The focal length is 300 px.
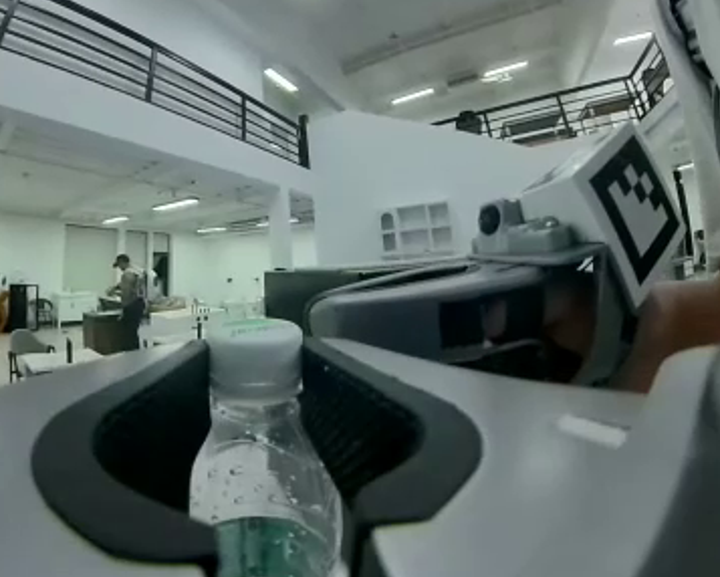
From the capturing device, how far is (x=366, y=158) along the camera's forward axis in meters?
4.336

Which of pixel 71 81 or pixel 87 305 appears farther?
pixel 87 305

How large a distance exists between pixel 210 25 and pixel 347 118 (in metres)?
2.565

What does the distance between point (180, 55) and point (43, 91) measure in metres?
1.906

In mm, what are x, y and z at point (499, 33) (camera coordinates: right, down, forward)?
(3333, -4869, 5039)

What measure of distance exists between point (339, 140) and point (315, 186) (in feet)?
2.783

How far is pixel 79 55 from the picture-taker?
129.7cm

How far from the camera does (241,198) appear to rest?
4.517 meters

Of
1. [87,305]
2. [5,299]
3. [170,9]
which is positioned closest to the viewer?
[170,9]

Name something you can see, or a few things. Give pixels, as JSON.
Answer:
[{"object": "clear bottle", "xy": [269, 491]}]

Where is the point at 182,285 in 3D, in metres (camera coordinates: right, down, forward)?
(-3.874, 0.105, 6.117)

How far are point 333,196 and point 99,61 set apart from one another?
3602 millimetres

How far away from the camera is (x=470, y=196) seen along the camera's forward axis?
12.969 feet

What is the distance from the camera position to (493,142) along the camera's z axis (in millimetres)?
3822

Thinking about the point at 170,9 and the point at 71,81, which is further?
the point at 170,9

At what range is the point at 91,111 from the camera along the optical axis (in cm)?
144.2

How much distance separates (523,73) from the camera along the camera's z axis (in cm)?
644.1

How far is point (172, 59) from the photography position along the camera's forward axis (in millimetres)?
2231
